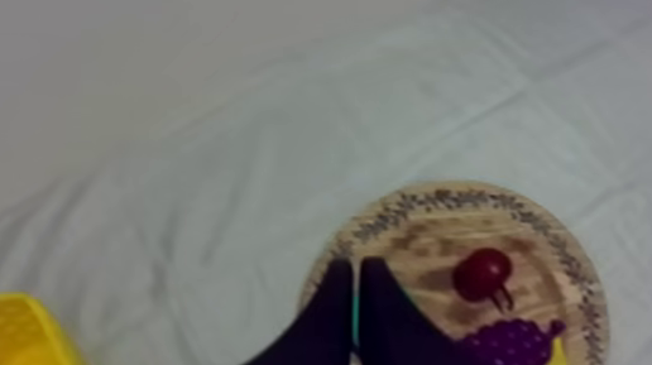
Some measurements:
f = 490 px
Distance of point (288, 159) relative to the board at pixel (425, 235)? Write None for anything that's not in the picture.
Measured point to point, the board at pixel (425, 235) and point (288, 159) are 17.8 cm apart.
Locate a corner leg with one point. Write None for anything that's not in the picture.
None
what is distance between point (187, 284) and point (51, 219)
As the crow flies, point (187, 284) to point (51, 219) is 20.4 cm.
